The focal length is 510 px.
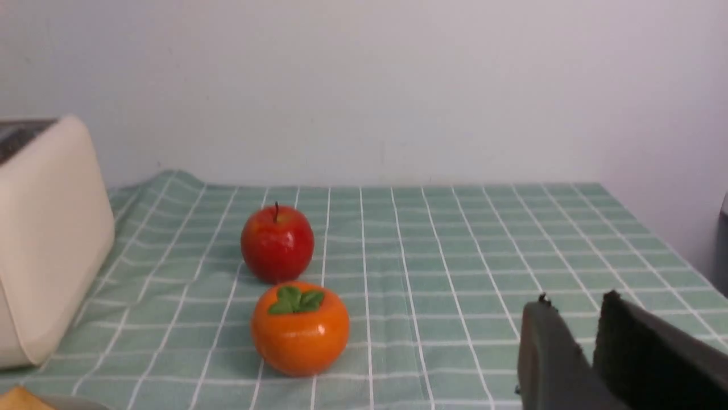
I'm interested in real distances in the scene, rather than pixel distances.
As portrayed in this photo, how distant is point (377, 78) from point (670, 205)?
21.17 inches

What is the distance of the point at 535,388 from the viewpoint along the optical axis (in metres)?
0.081

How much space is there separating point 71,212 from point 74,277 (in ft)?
0.205

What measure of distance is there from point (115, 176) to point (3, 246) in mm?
452

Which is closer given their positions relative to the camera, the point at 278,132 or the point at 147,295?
the point at 147,295

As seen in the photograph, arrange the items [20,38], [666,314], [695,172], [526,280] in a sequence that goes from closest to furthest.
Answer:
[666,314] → [526,280] → [20,38] → [695,172]

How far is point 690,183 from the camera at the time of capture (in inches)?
33.60

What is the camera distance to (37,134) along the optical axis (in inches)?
19.94

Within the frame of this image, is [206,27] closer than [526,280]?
No

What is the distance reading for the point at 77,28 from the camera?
2.322 ft

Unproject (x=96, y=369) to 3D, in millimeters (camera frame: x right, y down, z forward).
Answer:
(-244, 136, 454)

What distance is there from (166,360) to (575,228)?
0.523 meters

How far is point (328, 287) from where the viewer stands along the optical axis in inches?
22.45

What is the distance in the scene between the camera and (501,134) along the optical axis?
0.805 metres

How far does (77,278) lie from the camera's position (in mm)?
499

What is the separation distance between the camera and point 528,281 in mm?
579

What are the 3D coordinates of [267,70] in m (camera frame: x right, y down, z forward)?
(-0.156, -0.207, 0.744)

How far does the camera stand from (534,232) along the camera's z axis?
0.686 m

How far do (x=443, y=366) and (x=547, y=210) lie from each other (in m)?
0.374

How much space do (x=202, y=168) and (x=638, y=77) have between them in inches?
26.62

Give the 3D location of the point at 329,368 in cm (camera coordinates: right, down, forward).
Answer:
(-4.0, 13.6, 45.5)

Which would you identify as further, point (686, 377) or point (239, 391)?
point (239, 391)

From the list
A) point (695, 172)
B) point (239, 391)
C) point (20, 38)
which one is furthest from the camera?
point (695, 172)
